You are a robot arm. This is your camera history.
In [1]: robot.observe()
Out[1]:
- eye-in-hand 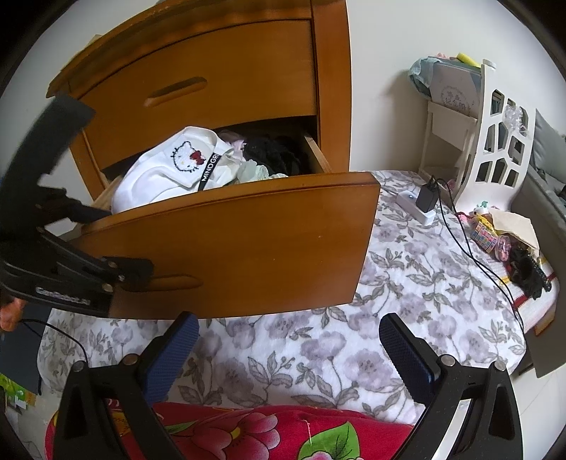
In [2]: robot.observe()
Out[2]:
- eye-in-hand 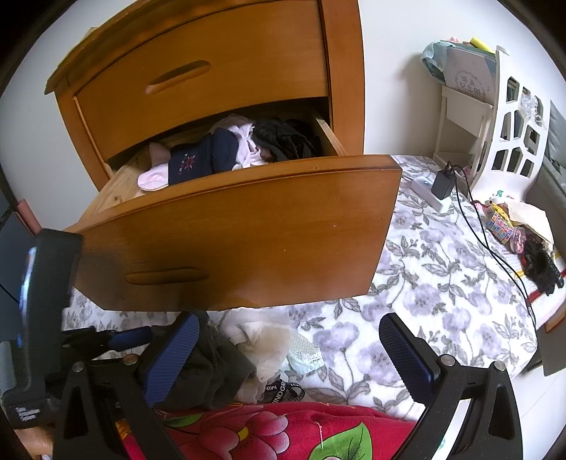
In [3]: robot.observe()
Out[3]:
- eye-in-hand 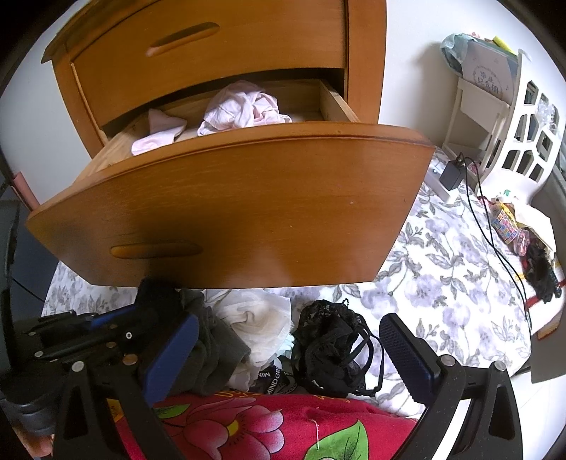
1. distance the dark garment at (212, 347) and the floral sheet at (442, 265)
~39.3 centimeters
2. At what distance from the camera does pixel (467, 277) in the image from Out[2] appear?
~31.8 centimeters
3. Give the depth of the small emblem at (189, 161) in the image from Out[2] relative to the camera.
~31.1 centimeters
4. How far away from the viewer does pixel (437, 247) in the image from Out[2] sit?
~37.3 centimeters
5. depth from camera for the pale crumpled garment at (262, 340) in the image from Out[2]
~19.3 centimeters
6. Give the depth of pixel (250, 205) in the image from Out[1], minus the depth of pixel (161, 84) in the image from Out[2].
-6.1 centimeters
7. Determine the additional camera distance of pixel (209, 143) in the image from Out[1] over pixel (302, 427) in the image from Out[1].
~12.4 centimeters
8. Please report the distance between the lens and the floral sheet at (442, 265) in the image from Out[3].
~32.6 centimeters
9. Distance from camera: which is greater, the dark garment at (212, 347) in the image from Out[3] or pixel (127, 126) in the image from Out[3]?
Pixel (127, 126) in the image from Out[3]
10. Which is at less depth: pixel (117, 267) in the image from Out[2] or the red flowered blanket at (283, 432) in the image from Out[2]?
The red flowered blanket at (283, 432) in the image from Out[2]
